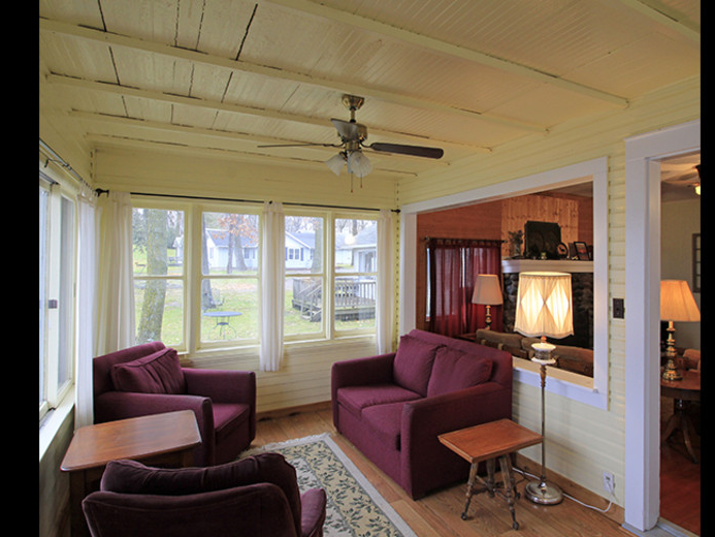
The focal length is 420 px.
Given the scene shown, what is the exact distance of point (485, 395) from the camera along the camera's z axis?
10.1ft

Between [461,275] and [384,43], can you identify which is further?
[461,275]

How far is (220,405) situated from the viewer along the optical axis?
139 inches

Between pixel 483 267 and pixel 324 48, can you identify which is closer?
pixel 324 48

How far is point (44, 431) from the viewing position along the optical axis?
8.10ft

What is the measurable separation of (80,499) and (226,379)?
1.50 meters

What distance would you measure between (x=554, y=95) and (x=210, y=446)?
3.21 meters

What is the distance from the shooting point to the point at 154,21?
1.83 metres

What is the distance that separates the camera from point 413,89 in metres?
2.46

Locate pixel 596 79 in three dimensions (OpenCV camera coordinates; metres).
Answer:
(1.33, -1.05, 2.28)

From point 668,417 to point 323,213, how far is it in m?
3.93

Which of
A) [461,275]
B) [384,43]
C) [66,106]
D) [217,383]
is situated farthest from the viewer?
[461,275]

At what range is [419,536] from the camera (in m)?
2.45

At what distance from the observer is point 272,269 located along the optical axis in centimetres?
429

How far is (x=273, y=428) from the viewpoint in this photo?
410 centimetres

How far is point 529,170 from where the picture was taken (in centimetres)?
325

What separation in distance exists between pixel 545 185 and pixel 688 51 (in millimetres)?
1241

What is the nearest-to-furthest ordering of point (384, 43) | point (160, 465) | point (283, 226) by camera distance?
point (384, 43), point (160, 465), point (283, 226)

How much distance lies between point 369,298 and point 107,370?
277 cm

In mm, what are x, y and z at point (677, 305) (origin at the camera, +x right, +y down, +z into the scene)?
(2561, 293, 3265)

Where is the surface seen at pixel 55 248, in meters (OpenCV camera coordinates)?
(-2.04, -0.14, 2.87)

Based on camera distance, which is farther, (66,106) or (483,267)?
(483,267)

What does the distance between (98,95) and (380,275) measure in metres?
3.16
